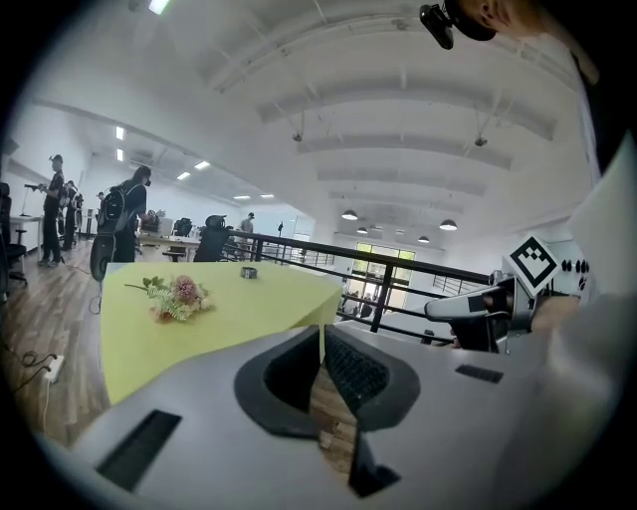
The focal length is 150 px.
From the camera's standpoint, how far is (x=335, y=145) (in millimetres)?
3352

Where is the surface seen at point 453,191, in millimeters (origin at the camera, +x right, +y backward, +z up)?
(4177, -3595, 1945)

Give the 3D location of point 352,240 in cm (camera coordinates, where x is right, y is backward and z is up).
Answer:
(146.9, -656.9, 59.0)

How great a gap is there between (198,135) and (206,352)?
310.3 centimetres

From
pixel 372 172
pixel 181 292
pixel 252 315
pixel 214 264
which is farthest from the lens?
pixel 372 172

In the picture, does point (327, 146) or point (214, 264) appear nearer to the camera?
point (214, 264)

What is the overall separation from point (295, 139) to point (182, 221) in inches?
173.57

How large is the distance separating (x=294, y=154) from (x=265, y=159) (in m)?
1.11

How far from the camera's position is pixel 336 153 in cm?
375.5

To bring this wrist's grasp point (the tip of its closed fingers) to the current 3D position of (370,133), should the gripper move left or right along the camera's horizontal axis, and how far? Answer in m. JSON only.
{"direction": "right", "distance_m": 1.161}

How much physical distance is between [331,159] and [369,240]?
372.7cm

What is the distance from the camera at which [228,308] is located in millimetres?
389

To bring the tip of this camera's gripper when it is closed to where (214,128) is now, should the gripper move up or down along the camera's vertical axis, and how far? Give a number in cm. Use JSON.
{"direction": "up", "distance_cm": 221.4}

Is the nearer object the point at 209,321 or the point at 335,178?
the point at 209,321

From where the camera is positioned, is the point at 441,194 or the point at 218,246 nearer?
the point at 218,246

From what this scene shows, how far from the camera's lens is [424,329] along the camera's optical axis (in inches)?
86.08

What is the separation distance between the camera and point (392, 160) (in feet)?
11.49

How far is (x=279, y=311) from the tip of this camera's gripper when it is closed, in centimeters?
39.9

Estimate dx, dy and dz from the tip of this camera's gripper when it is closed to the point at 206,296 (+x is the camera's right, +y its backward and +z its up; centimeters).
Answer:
(-31.5, -23.5, -6.2)

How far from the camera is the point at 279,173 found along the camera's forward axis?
360.4 cm

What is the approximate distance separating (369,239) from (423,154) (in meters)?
3.98

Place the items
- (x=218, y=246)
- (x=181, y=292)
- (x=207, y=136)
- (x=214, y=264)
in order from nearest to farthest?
(x=181, y=292), (x=214, y=264), (x=218, y=246), (x=207, y=136)

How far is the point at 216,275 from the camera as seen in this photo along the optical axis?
2.133 feet

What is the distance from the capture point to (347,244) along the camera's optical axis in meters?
6.58

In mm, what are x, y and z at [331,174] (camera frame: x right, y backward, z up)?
(418, -4810, 2715)

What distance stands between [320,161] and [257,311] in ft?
16.01

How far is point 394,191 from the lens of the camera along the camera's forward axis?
15.530ft
